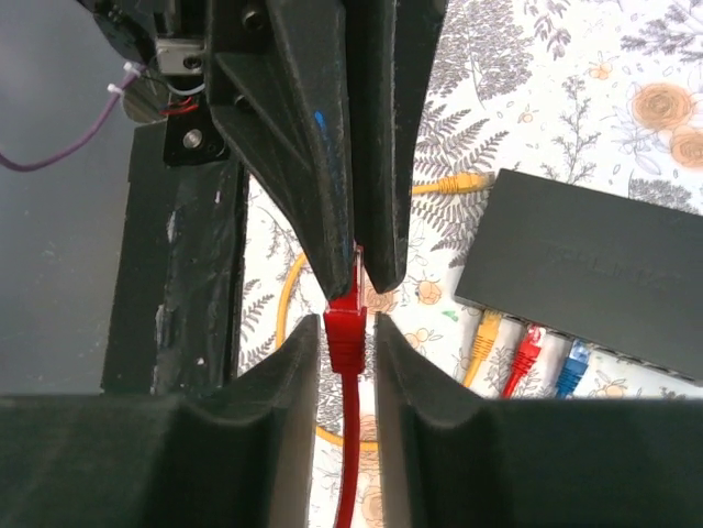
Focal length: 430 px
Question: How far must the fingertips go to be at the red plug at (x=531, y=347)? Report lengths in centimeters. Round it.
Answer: 18 centimetres

